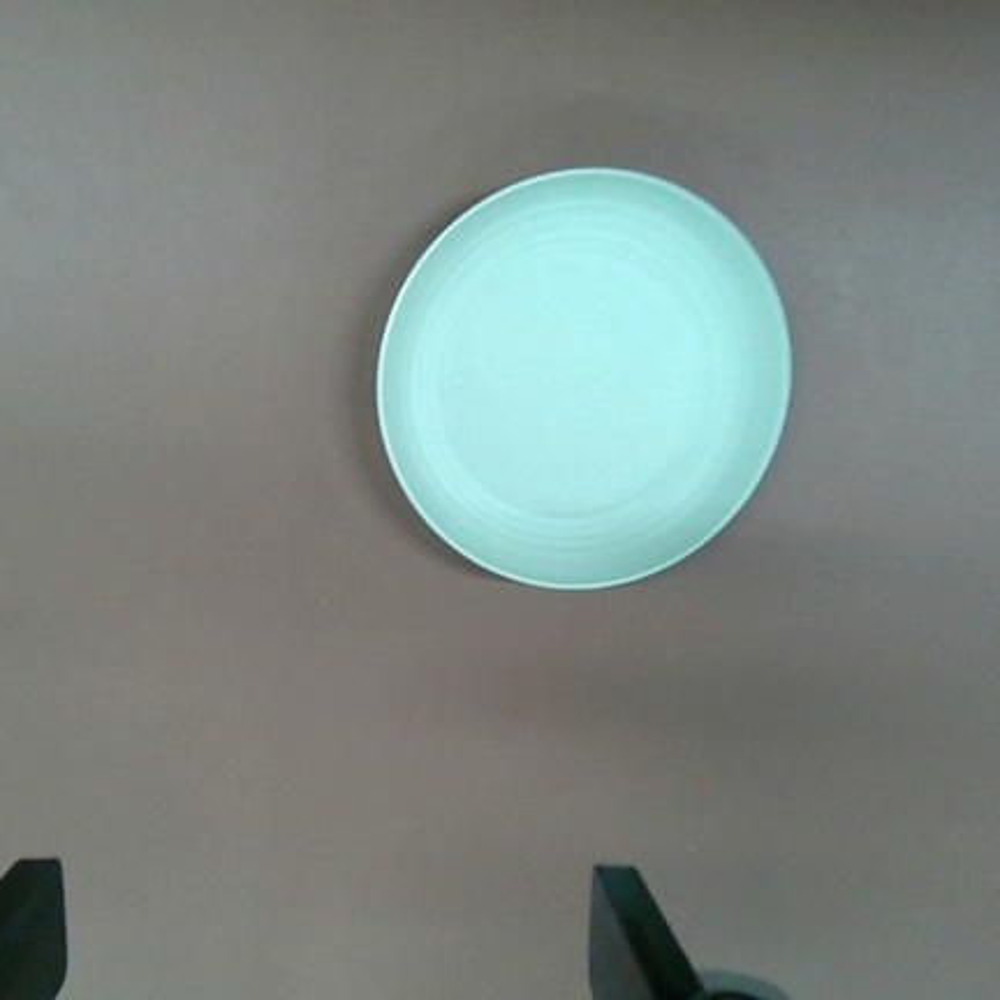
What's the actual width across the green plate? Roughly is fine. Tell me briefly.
Just about 226 mm.
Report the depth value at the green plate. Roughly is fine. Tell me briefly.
Approximately 502 mm.
